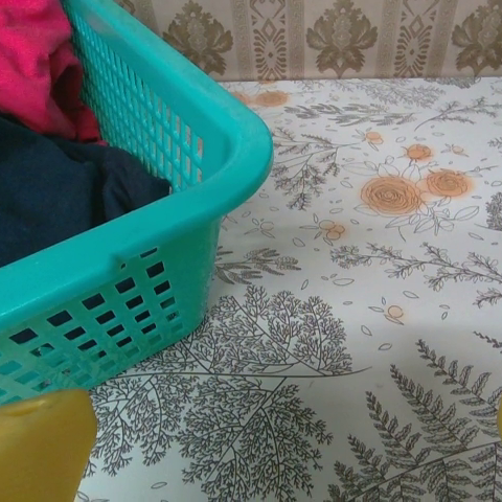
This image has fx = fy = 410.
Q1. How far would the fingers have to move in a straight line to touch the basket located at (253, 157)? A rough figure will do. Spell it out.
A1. three inches

